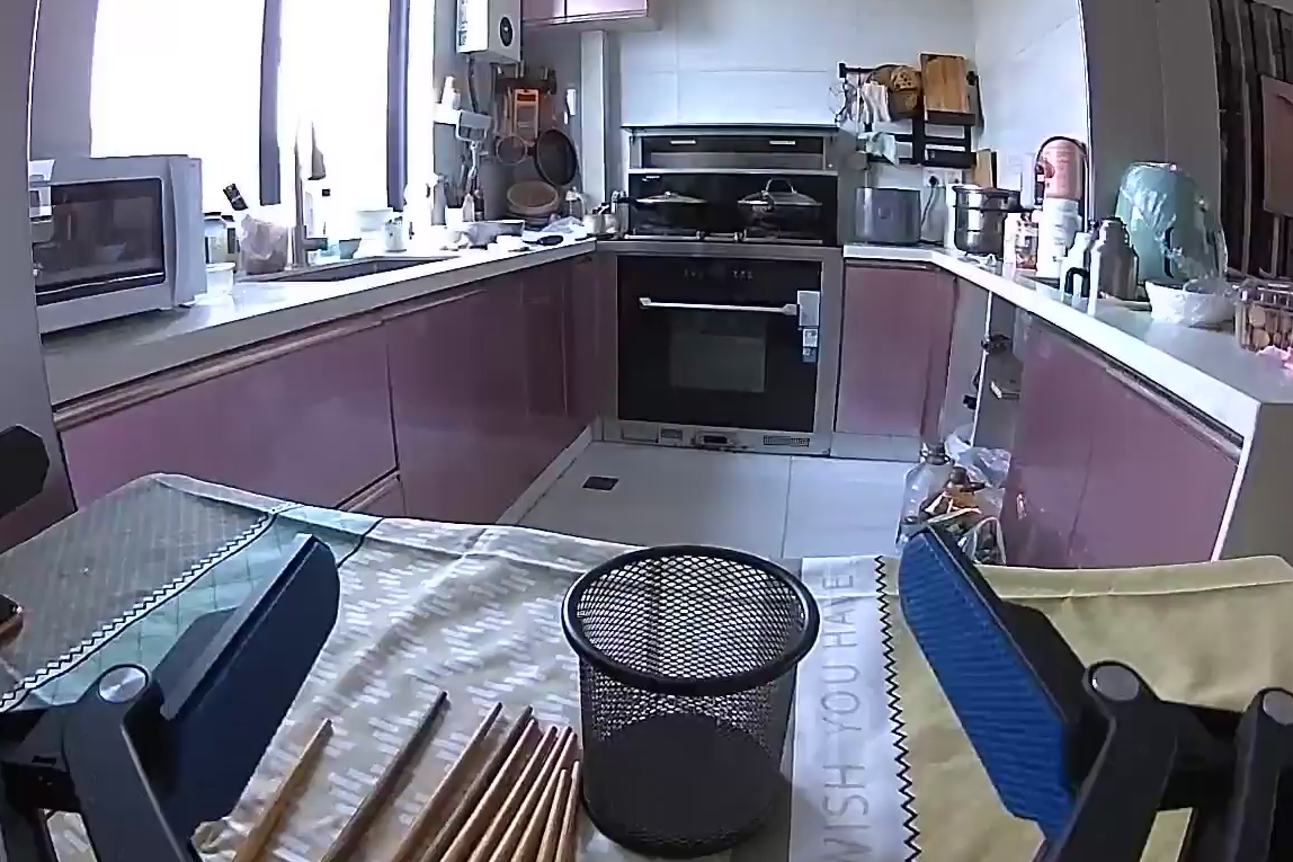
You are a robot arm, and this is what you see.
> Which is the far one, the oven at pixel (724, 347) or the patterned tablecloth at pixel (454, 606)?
the oven
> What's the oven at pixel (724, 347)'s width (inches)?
29.9 inches
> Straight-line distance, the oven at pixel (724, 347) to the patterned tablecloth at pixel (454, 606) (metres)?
2.224 metres
